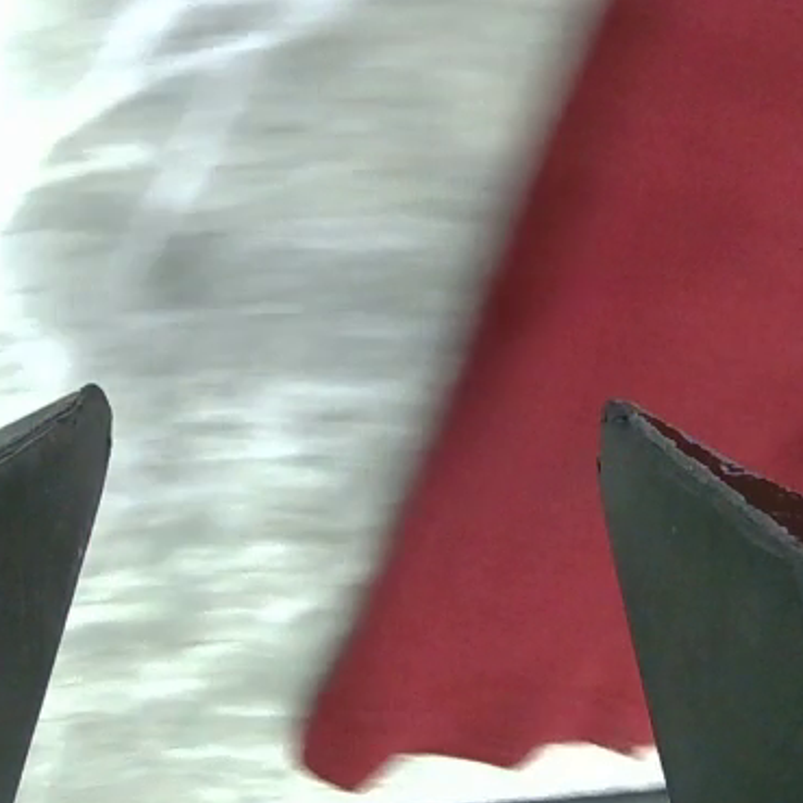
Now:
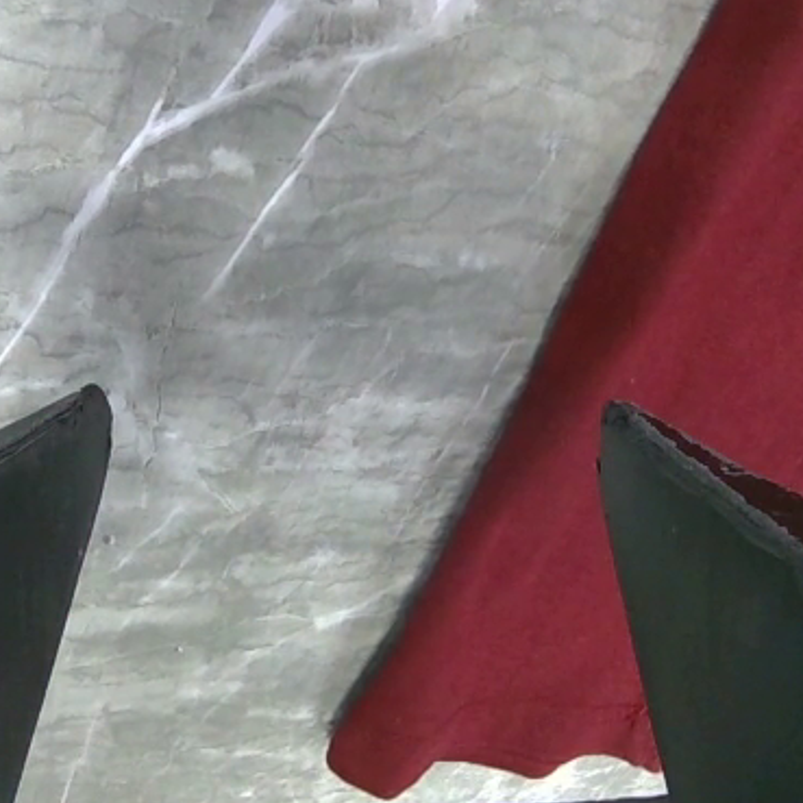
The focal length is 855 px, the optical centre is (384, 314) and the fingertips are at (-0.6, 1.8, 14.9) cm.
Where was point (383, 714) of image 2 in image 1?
[342, 706]
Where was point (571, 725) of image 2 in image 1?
[539, 711]
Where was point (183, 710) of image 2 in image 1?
[140, 710]
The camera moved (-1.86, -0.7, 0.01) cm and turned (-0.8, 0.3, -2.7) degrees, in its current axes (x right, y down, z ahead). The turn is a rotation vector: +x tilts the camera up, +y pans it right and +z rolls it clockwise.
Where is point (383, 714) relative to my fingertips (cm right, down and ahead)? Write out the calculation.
Same point in image 1: (342, 706)
Lens distortion: small
Without the rotation = (342, 706) rotated by (0.8, -0.3, 2.7) degrees = (320, 689)
Shift in x = 320 - 383 = -63 px
Pixels from centre = 320 - 384 = -64 px
Depth = (focal length · move right - pixels from centre · move ahead) / shift = (855 · (-1.86) - (-64) · 0.01) / (-63) = (-1590.3 - (-0.64)) / (-63) = -1589.66 / (-63) = 25.2 cm
Right of the camera = (x - centre x) · depth / focal length = (383 - 384) · 25.2 / 855 = 0.0 cm
Down from the camera = (y - centre y) · depth / focal length = (714 - 314) · 25.2 / 855 = 11.8 cm
From the fingertips = (right, down, depth) - fingertips = (0.0, 11.8, 25.2) - (-0.6, 1.8, 14.9) = (0.6, 10.0, 10.3) cm
Is that point where the fingertips would close? no
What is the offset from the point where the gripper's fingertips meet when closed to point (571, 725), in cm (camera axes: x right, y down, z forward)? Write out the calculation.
Same point in image 1: (539, 711)
Lens distortion: small
Without the rotation = (539, 711) rotated by (0.8, -0.3, 2.7) degrees = (515, 703)
Shift in x = 515 - 571 = -56 px
Pixels from centre = 515 - 384 = 131 px
Depth = (focal length · move right - pixels from centre · move ahead) / shift = (855 · (-1.86) - 131 · 0.01) / (-56) = (-1590.3 - 1.31) / (-56) = -1591.61 / (-56) = 28.4 cm
Right of the camera ≈ 6.3 cm
Down from the camera ≈ 13.8 cm
From the fingertips = (right, down, depth) - fingertips = (6.3, 13.8, 28.4) - (-0.6, 1.8, 14.9) = (6.9, 12.0, 13.5) cm
Is that point where the fingertips would close? no
